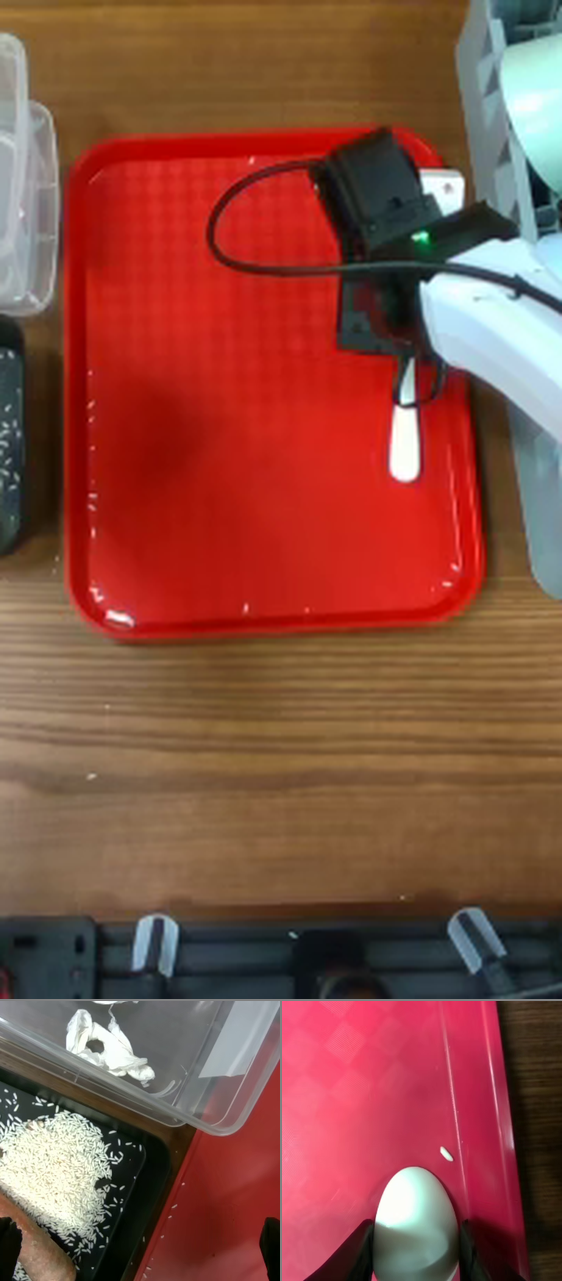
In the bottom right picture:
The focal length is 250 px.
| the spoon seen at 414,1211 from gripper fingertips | 10 millimeters |
